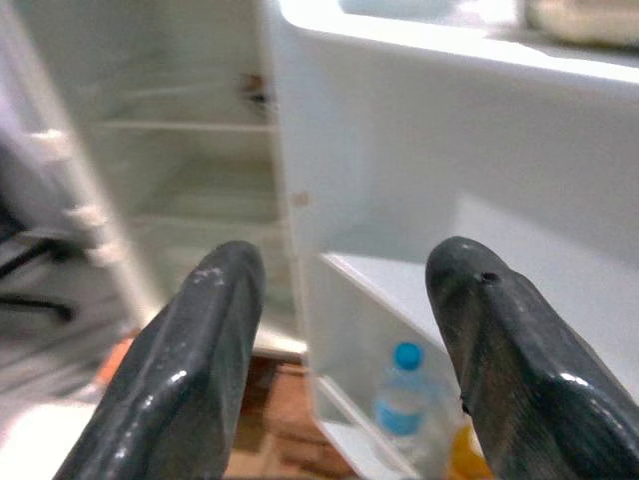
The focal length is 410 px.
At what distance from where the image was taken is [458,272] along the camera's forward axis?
0.087 m

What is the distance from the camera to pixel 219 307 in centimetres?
6.8

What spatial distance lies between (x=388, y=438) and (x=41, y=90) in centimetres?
65.2

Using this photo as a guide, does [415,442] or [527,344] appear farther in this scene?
[415,442]

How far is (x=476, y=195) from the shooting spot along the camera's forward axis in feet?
1.195

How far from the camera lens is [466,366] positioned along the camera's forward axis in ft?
0.264

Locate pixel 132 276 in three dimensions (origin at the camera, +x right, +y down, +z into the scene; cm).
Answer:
(-34.7, 6.9, 74.2)

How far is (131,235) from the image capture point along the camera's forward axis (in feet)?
2.374

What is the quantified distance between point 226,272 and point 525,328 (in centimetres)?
5.3

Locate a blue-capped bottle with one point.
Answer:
(401,405)

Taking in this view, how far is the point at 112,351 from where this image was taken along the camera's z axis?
1.035 m

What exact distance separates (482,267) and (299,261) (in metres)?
0.421

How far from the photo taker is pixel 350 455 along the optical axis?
0.626m

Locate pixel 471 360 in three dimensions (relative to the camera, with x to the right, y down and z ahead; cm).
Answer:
(2.9, 2.3, 7.8)

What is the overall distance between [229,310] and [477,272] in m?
0.049

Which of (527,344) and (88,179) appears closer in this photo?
(527,344)

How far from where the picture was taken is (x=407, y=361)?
0.492 metres
